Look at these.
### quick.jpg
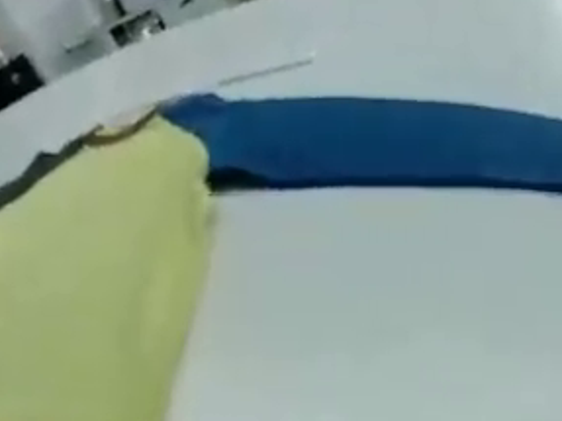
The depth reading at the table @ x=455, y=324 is 16.7 cm.
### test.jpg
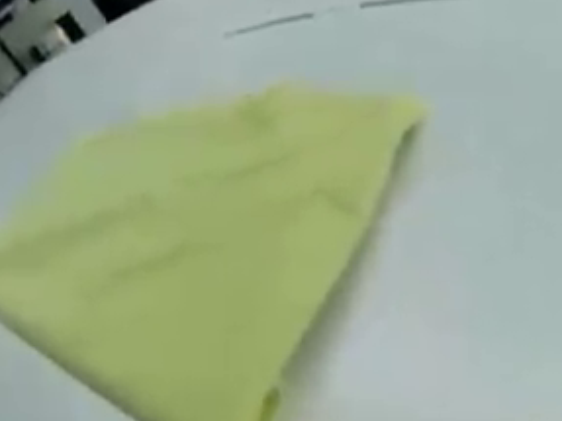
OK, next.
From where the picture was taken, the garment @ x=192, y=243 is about 19.8 cm away.
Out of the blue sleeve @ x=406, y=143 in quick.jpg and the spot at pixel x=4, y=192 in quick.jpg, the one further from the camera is the spot at pixel x=4, y=192 in quick.jpg.
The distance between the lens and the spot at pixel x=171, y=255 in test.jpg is 19.8 cm.
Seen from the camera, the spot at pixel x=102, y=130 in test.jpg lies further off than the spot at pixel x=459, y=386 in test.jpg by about 30.1 cm.
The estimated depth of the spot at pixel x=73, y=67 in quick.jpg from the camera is 263.9 cm.
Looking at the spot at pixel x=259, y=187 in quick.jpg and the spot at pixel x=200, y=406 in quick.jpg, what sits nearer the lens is the spot at pixel x=200, y=406 in quick.jpg.
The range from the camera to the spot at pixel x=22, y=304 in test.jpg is 23.7 cm.
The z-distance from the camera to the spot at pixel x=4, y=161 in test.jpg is 55.9 cm.
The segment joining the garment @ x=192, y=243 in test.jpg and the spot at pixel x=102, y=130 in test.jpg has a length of 28.5 cm.
